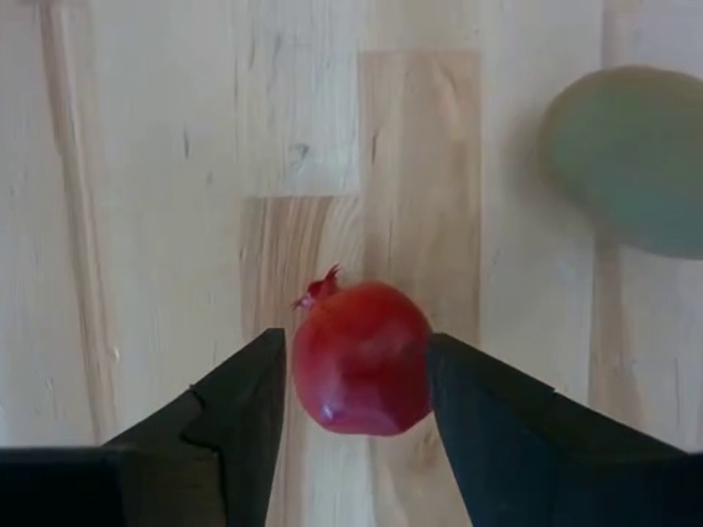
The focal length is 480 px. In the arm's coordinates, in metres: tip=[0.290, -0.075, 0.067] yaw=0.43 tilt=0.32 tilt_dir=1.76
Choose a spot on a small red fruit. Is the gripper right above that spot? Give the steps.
Small red fruit: at (363, 331)
Where the gripper would land: (344, 333)
Gap right in the image ≈ 0.005 m
Gap up in the image ≈ 0.000 m
Image right, in the arm's axes = (cos(yaw), sin(yaw)) = (cos(0.43), sin(0.43)) = (0.909, 0.417)
Image up, in the arm's axes = (-sin(yaw), cos(yaw)) = (-0.417, 0.909)
Move = gap right × image right + gap up × image up = 0.005 × (0.909, 0.417) + 0.000 × (-0.417, 0.909) = (0.005, 0.002) m
Target = tip + move = (0.290, -0.075) + (0.005, 0.002) = (0.295, -0.073) m
Length of the move = √(0.005² + 0.002²) = 0.005 m
Lined up (within 0.02 m)? 0.005 < 0.02, so yes
